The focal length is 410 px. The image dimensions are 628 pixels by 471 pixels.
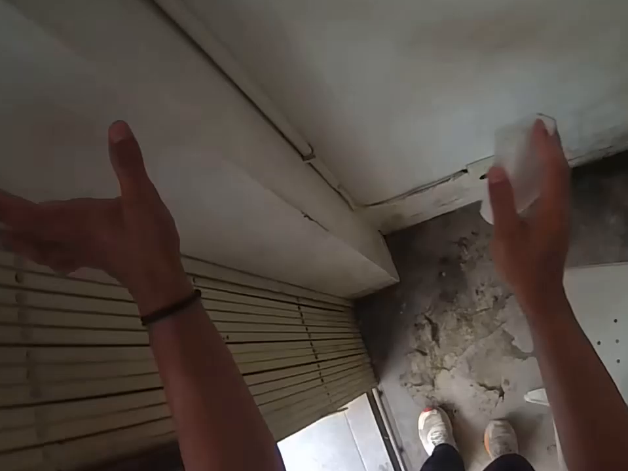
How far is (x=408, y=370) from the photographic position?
52.40 inches

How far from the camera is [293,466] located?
53.58 inches

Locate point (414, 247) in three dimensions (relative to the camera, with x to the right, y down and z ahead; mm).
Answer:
(364, 41, 1438)

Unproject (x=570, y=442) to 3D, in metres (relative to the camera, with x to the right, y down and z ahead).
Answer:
(0.233, 0.191, 0.284)

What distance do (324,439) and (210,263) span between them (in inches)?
39.01

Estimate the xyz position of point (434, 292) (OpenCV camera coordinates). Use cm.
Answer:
(42.3, 19.8, 137.5)

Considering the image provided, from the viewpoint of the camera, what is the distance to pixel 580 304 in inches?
31.81

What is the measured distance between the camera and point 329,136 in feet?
2.437

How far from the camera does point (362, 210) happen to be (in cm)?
116.5

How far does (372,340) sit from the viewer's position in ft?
4.547

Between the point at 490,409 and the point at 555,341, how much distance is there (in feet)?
3.561

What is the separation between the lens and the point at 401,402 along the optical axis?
130.2cm

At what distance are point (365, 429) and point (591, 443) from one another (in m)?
1.180

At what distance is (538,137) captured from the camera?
0.296 m

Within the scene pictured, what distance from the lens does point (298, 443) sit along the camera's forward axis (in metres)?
1.387

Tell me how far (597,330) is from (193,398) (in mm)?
910
